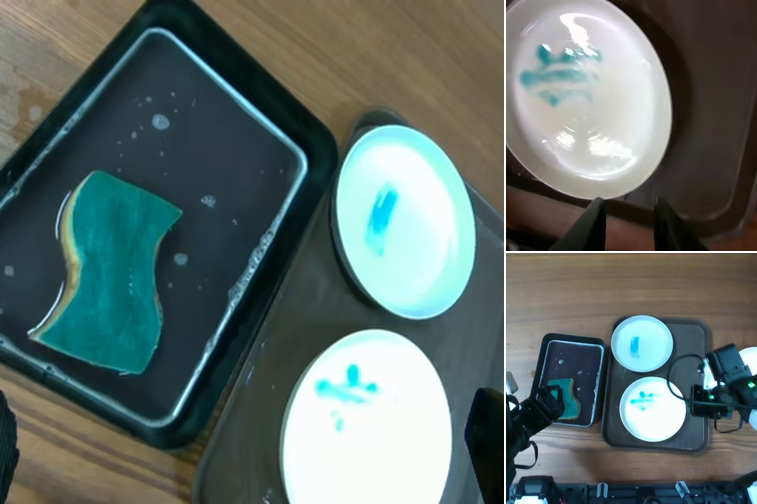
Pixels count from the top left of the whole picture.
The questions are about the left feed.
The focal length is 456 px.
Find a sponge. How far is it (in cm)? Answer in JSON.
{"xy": [112, 273], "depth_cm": 27.7}
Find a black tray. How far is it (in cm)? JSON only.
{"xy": [200, 127], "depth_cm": 34.8}
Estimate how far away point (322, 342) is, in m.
0.384
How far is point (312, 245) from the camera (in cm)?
39.2
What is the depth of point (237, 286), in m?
0.347
